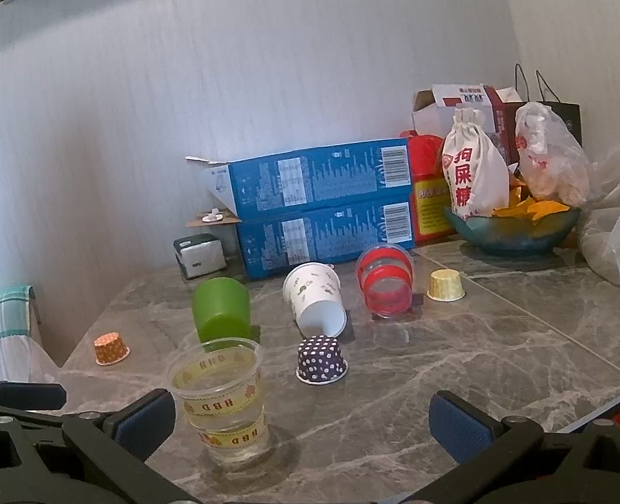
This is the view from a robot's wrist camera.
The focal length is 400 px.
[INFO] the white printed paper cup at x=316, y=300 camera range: 408 mm
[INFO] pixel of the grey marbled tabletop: x=469, y=365
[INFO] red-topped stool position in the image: not in the image
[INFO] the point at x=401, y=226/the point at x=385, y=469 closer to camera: the point at x=385, y=469
